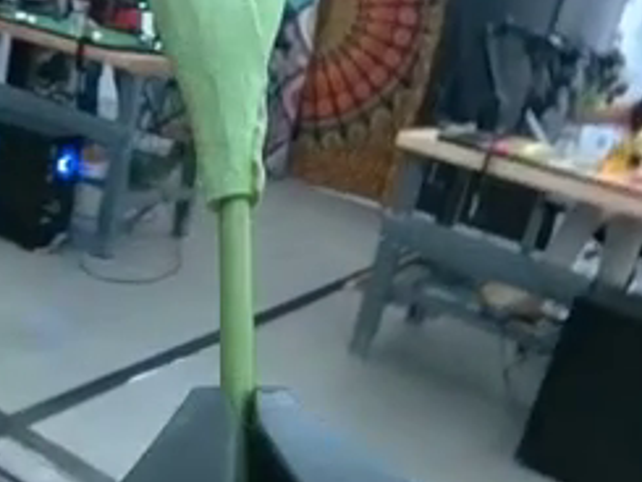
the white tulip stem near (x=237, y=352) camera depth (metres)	0.11
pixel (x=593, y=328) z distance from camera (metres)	2.57
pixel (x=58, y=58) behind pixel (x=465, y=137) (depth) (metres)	0.66
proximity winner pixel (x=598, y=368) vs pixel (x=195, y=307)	pixel (x=598, y=368)
